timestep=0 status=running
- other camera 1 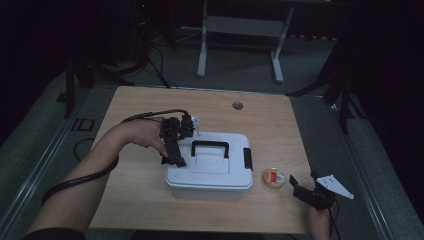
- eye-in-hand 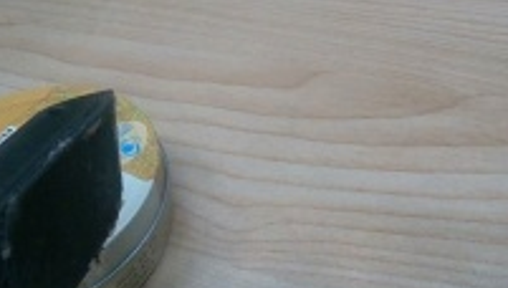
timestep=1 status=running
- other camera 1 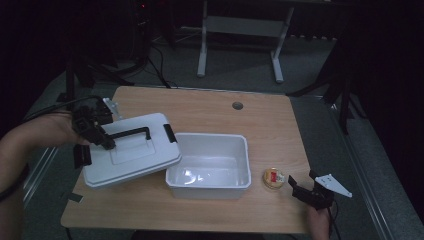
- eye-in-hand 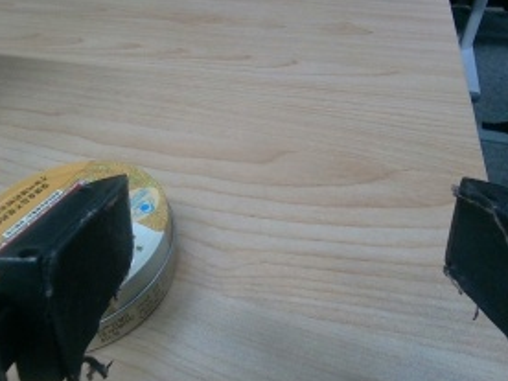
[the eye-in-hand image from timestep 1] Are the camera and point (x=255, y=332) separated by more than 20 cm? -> no
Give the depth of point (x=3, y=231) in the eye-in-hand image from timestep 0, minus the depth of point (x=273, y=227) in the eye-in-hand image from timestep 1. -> -9.7 cm
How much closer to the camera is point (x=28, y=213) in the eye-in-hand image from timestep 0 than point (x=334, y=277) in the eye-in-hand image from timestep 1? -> 7.5 cm
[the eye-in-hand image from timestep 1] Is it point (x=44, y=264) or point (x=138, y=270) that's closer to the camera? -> point (x=44, y=264)
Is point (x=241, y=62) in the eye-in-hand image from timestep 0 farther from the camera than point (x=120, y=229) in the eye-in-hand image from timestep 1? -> yes
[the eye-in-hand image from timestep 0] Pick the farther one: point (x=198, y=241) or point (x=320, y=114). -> point (x=320, y=114)
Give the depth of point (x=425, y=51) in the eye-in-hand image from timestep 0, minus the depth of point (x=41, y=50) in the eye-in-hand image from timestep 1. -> -8.3 cm
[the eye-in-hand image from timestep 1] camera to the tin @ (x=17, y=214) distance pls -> 13.8 cm
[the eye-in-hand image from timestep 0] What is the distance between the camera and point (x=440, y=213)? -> 15.3 cm
